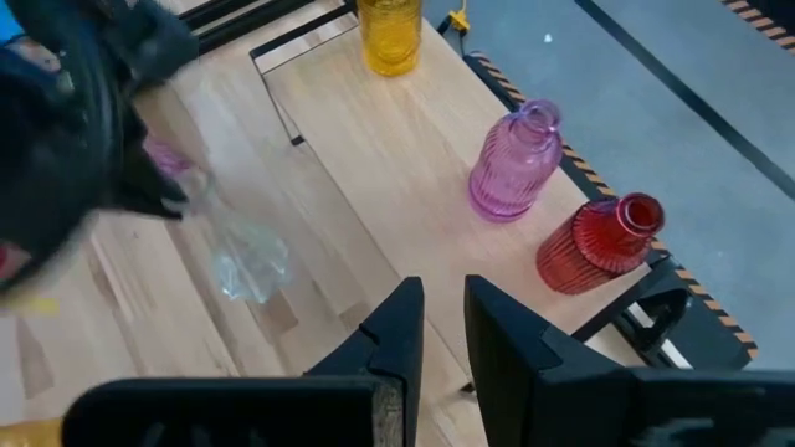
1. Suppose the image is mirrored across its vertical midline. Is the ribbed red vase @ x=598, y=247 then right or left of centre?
Left.
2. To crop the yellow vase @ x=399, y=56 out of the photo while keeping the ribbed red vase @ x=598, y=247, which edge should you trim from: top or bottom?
Top.
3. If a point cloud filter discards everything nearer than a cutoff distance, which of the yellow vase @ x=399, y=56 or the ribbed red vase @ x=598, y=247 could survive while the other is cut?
The yellow vase.
